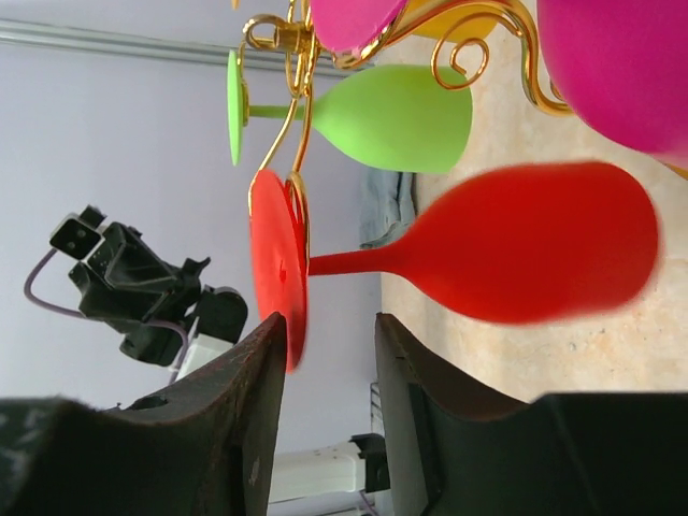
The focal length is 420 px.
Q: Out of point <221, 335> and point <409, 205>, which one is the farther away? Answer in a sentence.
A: When point <221, 335> and point <409, 205> are compared by camera distance, the farther is point <409, 205>.
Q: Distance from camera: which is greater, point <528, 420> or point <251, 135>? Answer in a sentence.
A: Between point <528, 420> and point <251, 135>, the more distant from the lens is point <251, 135>.
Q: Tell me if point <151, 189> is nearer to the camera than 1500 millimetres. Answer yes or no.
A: Yes.
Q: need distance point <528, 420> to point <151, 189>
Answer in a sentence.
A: Going straight from point <528, 420> to point <151, 189> covers 911 millimetres.
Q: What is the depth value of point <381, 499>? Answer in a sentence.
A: Judging by eye, point <381, 499> is 912 millimetres from the camera.
